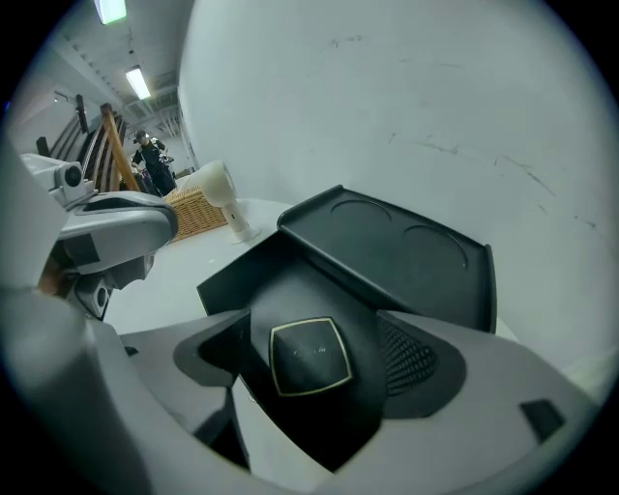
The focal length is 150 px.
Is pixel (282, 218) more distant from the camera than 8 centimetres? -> Yep
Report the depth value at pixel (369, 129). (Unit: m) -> 0.173 metres
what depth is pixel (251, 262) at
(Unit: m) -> 0.175 metres
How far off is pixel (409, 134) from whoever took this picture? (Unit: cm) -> 14.1 centimetres
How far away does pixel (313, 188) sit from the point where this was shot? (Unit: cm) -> 32.7 centimetres
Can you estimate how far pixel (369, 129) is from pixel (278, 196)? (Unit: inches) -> 14.1 inches
